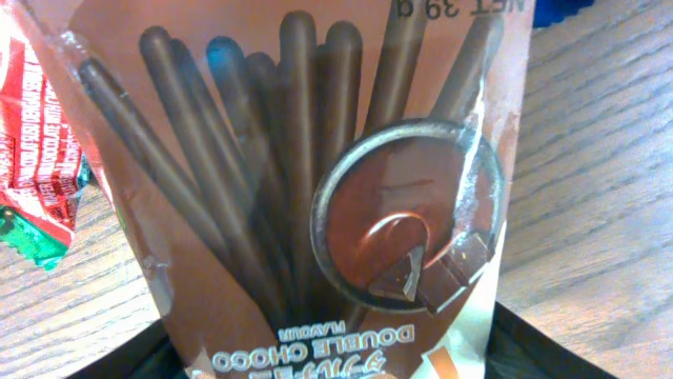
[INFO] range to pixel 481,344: 6.5 cm
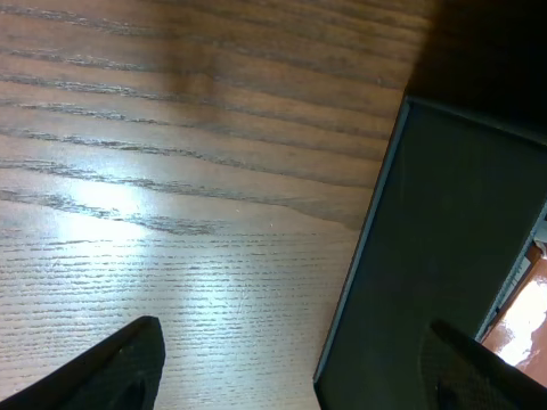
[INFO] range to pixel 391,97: 16.0 cm
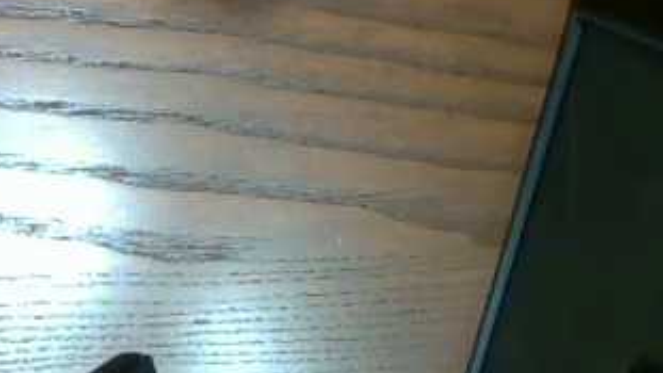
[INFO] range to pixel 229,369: 19.6 cm
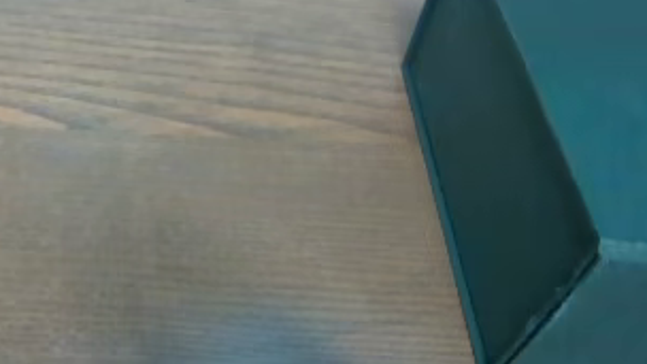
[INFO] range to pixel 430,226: 30.6 cm
